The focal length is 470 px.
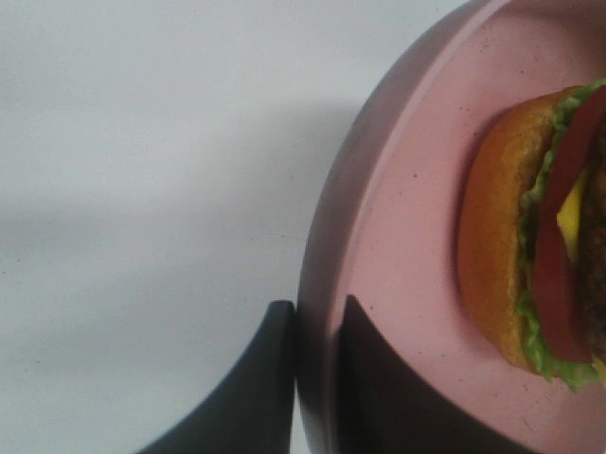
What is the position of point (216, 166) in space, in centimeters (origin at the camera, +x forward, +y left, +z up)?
(27.7, 5.1, 2.5)

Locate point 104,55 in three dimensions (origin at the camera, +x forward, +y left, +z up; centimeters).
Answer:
(23.0, 9.6, 7.5)

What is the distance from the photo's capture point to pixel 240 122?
0.910 ft

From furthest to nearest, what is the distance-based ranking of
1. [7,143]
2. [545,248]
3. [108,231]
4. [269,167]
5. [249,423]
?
[269,167] → [108,231] → [7,143] → [545,248] → [249,423]

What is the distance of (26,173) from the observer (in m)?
0.23

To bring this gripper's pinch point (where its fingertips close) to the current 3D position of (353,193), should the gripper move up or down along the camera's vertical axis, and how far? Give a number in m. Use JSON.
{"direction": "up", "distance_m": 0.035}

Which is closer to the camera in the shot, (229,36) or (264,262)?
(229,36)

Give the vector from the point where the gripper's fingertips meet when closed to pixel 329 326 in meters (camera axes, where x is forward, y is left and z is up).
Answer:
(-0.023, -0.005, 0.007)

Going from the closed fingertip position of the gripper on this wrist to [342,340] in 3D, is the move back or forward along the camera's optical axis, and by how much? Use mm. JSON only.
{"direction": "back", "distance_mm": 20}

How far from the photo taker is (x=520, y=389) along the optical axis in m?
0.17

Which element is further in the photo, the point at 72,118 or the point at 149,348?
the point at 149,348

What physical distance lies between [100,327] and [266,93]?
0.16 m

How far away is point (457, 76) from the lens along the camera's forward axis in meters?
0.14

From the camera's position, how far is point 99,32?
22.7 cm

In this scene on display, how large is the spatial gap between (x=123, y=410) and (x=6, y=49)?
8.27 inches

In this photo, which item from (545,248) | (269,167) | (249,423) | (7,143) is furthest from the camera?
(269,167)

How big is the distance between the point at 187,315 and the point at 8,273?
0.10 m

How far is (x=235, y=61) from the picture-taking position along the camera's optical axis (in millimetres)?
265

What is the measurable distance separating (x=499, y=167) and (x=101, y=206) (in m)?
0.20

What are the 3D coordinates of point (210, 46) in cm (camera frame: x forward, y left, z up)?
(25.6, 5.0, 8.8)

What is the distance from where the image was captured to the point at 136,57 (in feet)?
0.78

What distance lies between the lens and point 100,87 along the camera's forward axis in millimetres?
234

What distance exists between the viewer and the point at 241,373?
79 millimetres

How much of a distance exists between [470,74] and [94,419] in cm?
27.7

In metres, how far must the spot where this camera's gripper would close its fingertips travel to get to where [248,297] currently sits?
0.20

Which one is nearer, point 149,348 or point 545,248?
point 545,248

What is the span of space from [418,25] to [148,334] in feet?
0.88
